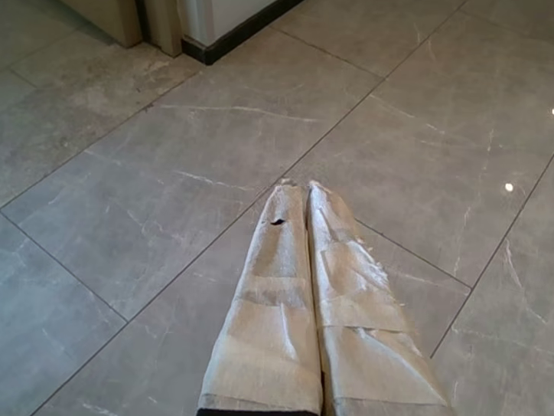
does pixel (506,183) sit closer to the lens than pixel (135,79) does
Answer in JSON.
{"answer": true}
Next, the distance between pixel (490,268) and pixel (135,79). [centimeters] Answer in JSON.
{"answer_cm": 88.3}
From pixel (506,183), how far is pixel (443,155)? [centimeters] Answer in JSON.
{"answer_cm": 13.4}
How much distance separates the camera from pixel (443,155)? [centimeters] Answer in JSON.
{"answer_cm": 105.9}
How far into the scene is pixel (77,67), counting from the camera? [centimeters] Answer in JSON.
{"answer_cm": 121.7}
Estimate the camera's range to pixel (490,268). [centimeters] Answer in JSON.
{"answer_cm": 88.1}
